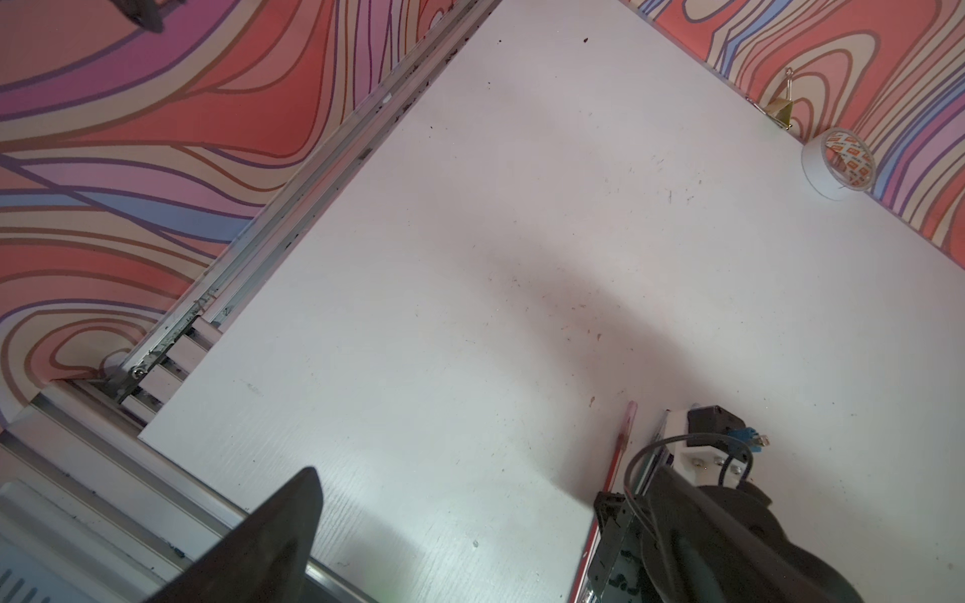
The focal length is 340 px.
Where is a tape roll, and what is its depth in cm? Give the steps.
Pixel: (836, 156)
Edges: (821, 134), (853, 190)
Size in the image = sqrt((853 - 821)^2 + (190 - 134)^2) = 64 px
True size: about 8.3 cm
Distance from the camera = focal length * true size / size in the image = 340 * 8.3 / 64 = 44.1 cm
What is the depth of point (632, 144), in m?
0.424
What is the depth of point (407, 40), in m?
0.424
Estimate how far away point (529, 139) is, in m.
0.397
